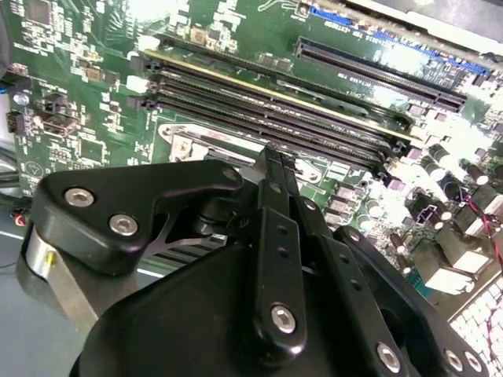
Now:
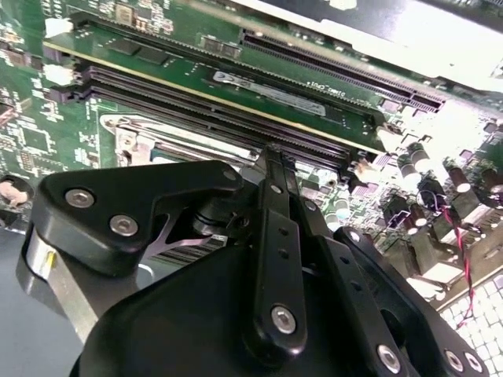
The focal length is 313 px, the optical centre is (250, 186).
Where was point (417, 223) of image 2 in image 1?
[443, 217]
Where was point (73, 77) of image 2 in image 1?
[149, 87]
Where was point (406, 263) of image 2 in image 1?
[435, 257]
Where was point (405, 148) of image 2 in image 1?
[429, 148]
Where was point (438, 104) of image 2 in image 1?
[458, 105]
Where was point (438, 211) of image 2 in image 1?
[463, 202]
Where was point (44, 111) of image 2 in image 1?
[106, 123]
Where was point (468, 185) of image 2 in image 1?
[486, 178]
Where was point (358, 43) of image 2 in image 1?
[432, 28]
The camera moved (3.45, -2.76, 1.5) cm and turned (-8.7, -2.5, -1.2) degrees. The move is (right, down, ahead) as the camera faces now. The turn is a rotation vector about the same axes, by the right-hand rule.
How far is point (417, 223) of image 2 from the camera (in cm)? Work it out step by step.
In image 1: (443, 217)
Lens distortion: small
Corrected for the turn = (443, 217) rotated by (8.7, 2.5, 1.2) degrees = (461, 174)
Disparity in y = 174 - 223 = -49 px
Pixels from centre = 174 - 186 = -12 px
Depth = (focal length * move down - pixels from centre * move ahead) / disparity = (313 * (-2.76) - (-12) * 1.5) / (-49) = (-863.88 - (-18)) / (-49) = -845.88 / (-49) = 17.3 cm
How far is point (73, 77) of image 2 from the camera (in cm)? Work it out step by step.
In image 1: (149, 87)
Lens distortion: small
Corrected for the turn = (149, 87) rotated by (8.7, 2.5, 1.2) degrees = (161, 31)
Disparity in x = 161 - 73 = 88 px
Pixels from centre = 161 - 250 = -89 px
Depth = (focal length * move right - pixels from centre * move ahead) / disparity = (313 * 3.45 - (-89) * 1.5) / 88 = (1079.85 - (-133.5)) / 88 = 1213.35 / 88 = 13.8 cm
